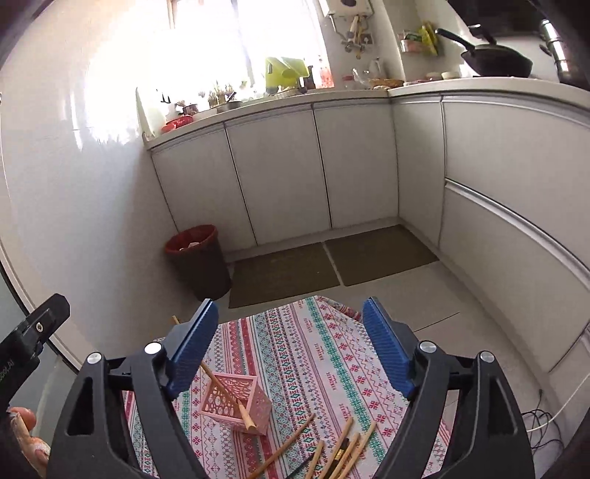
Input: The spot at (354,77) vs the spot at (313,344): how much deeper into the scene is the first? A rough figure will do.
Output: 712 mm
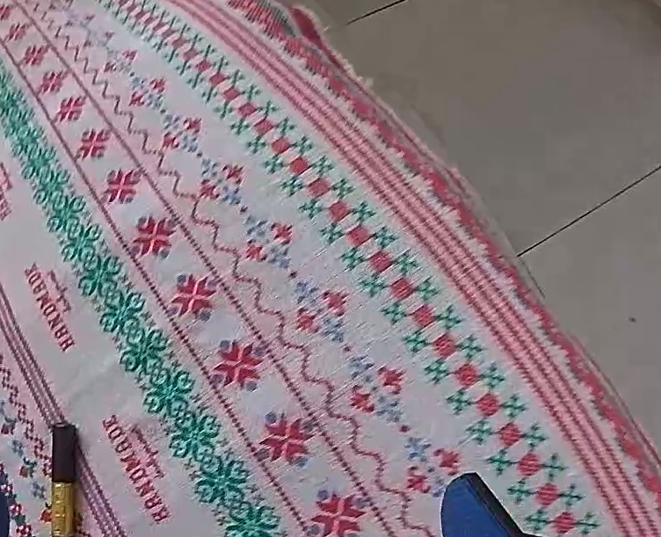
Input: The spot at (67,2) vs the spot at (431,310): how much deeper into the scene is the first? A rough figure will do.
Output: 89 mm
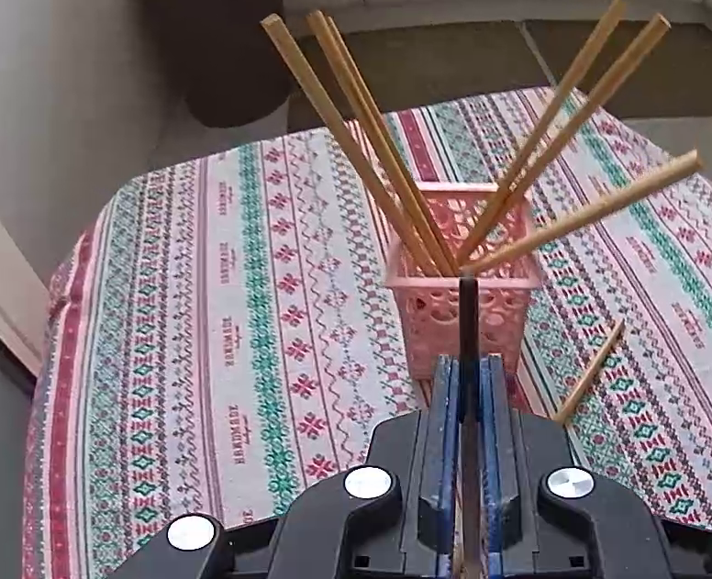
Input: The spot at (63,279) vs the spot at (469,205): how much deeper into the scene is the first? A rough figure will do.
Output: 127 mm
